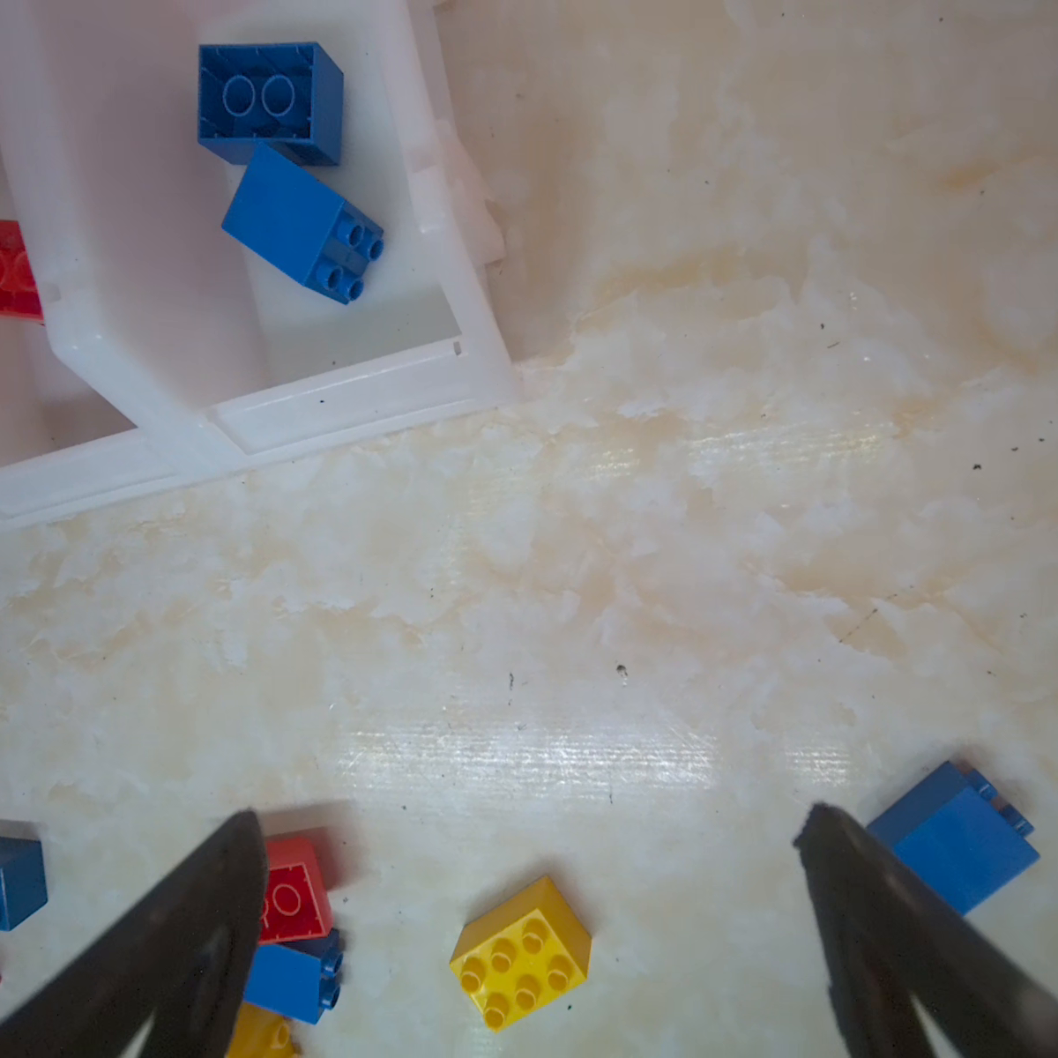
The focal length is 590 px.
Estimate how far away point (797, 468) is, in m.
0.214
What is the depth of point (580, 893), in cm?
24.7
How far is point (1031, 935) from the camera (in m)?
0.213
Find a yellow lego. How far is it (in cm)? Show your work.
Pixel: (522, 953)
Opposite edges: (465, 992), (578, 920)
Span in the image = √((578 − 465)² + (992 − 920)²) = 134 px
Actual span ≈ 5.1 cm
Distance = focal length × actual span / span in the image = 590 × 5.1 / 134 = 22.5 cm
